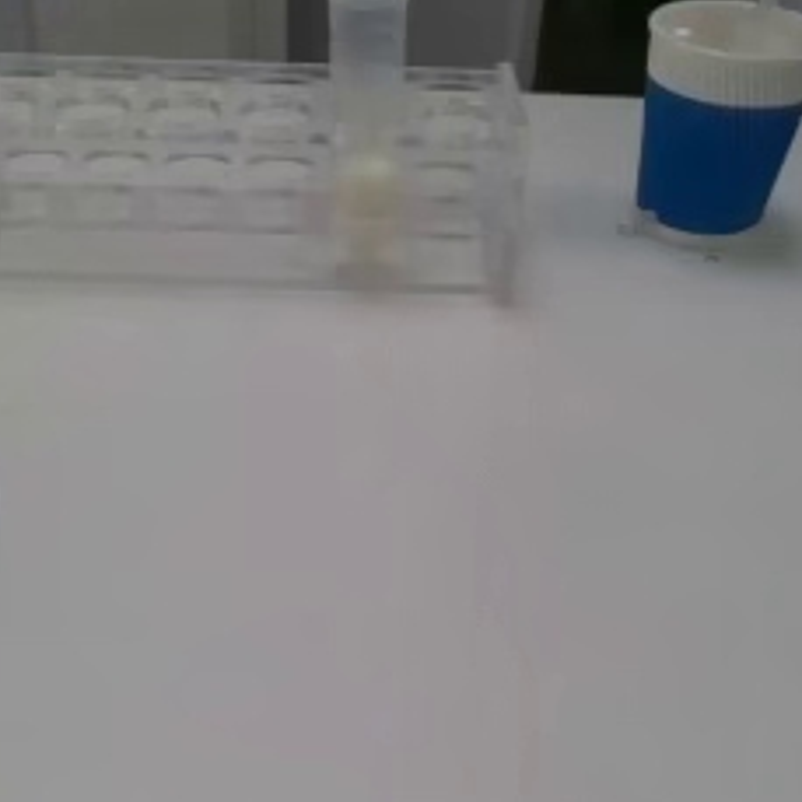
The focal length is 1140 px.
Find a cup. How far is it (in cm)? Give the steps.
Position in the image: (737, 50)
Edges: (728, 232), (744, 1)
Span in pixels = √((744 − 728)² + (232 − 1)²) = 232 px
Actual span ≈ 10.1 cm
Distance from the camera = focal length × actual span ÷ span in pixels = 1140 × 10.1 ÷ 232 = 49.6 cm
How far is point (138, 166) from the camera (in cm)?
49.2
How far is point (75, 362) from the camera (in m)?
0.437
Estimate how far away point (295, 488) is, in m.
0.383
